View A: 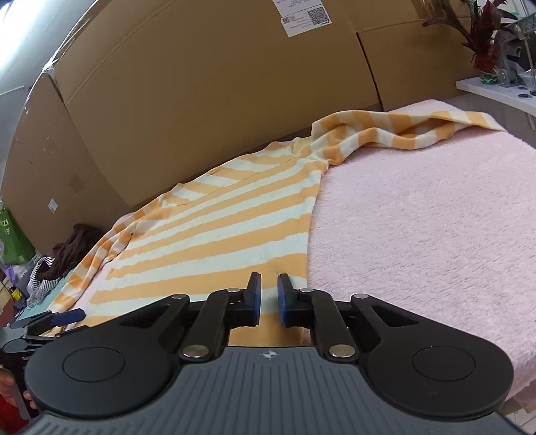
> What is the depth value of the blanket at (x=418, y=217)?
16.3 cm
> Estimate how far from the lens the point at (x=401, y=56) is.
31.9 cm
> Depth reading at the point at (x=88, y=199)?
61.1 cm
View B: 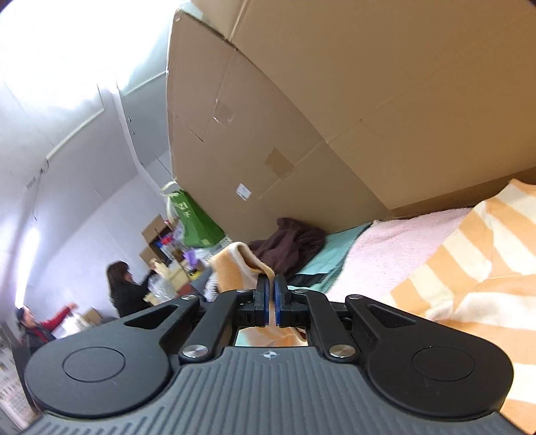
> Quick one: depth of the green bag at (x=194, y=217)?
111.8 cm
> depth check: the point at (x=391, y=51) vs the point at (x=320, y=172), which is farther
the point at (x=320, y=172)
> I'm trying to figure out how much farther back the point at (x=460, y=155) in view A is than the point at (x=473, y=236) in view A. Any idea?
6.4 cm
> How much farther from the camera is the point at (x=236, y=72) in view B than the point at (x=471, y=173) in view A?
17.0 cm
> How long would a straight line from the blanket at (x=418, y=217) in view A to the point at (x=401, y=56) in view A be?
33.4 cm
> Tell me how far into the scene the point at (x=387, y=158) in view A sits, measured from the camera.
24.6 cm
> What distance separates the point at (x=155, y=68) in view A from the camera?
38.8 cm
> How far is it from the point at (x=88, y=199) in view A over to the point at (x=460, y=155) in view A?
85.8 cm
